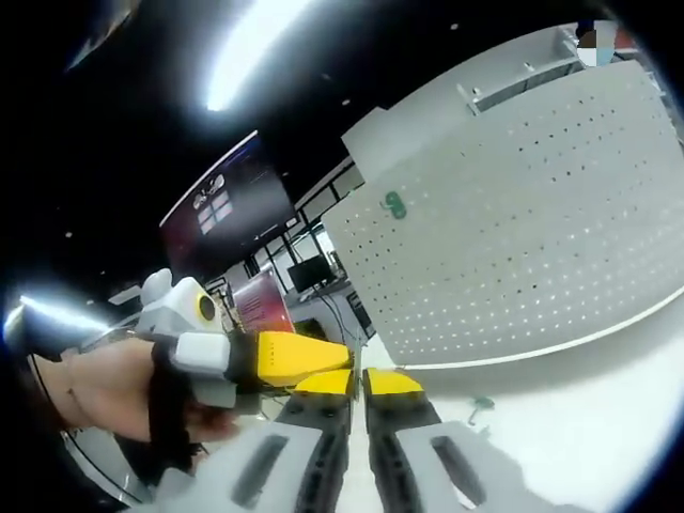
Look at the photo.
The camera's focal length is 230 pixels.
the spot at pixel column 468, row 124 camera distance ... 22.9 cm
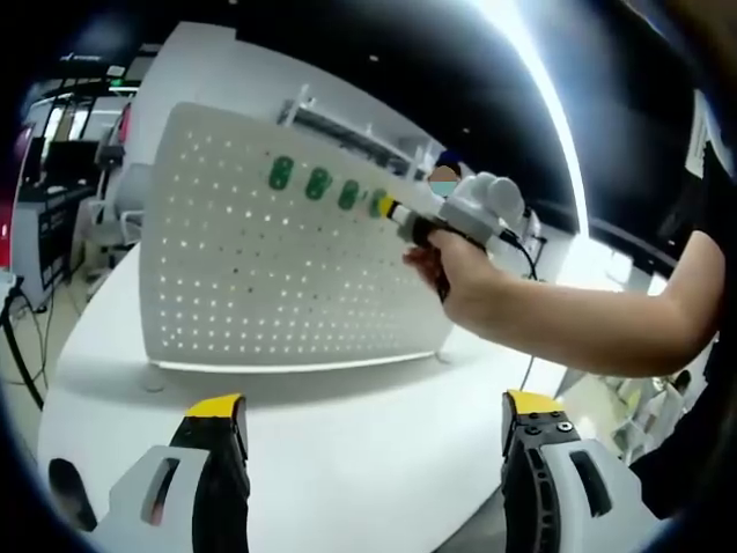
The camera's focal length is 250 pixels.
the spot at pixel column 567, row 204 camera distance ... 350.2 cm
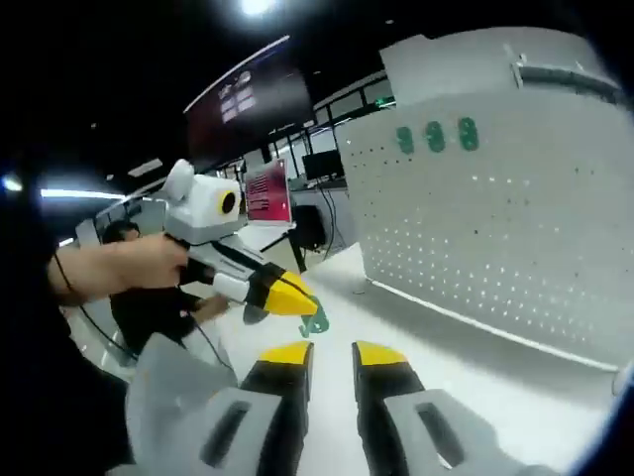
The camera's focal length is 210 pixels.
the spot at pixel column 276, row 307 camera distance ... 18.0 cm
